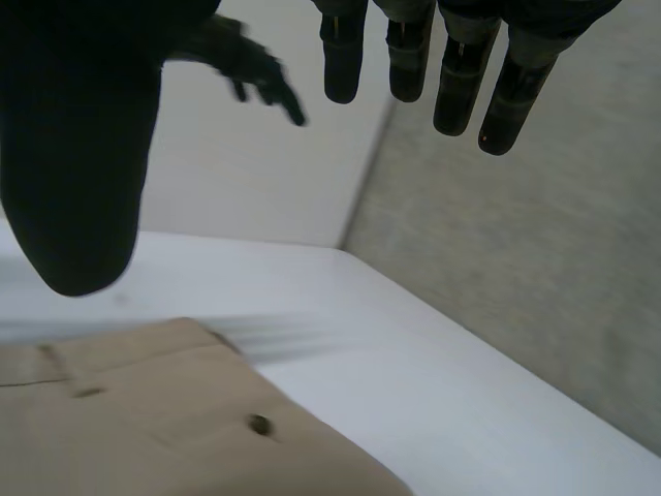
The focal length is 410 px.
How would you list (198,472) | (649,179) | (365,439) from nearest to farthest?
1. (198,472)
2. (365,439)
3. (649,179)

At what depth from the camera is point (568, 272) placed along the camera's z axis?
25.16 inches

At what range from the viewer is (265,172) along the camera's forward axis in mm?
813

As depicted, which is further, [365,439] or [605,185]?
[605,185]

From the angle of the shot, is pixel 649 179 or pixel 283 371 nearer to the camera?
pixel 283 371

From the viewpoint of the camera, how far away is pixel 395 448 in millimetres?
373

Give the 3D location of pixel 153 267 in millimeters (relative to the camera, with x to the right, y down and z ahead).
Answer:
(-245, 32, 573)

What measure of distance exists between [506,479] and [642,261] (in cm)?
38.6

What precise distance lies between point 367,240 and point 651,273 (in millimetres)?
549

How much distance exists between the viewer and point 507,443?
17.45 inches

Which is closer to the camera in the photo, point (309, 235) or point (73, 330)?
point (73, 330)

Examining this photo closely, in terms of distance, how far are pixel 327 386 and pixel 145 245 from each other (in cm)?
38.6

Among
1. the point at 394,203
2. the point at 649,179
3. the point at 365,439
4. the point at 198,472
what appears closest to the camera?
the point at 198,472

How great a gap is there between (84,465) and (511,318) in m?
0.651

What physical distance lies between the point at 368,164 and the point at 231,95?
383mm

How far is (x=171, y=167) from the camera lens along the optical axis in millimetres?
698

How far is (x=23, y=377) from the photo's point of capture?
31.2 cm

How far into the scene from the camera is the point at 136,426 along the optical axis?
291 millimetres

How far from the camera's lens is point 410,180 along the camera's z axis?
0.892 m

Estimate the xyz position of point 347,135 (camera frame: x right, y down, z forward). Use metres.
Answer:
(0.046, -0.241, 0.904)

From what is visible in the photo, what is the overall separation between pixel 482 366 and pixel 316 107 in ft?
1.871

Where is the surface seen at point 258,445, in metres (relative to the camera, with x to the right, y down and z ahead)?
(-0.051, 0.150, 0.302)

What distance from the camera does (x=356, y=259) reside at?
3.181 feet
